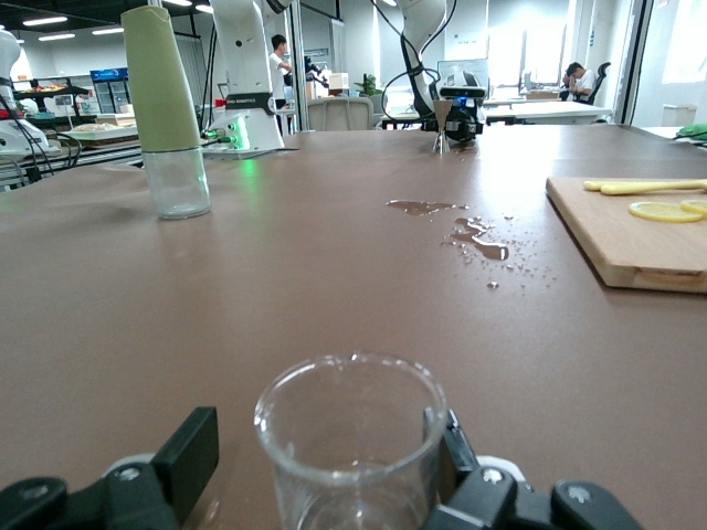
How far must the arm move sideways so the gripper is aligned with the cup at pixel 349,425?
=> Right: 0.8 centimeters
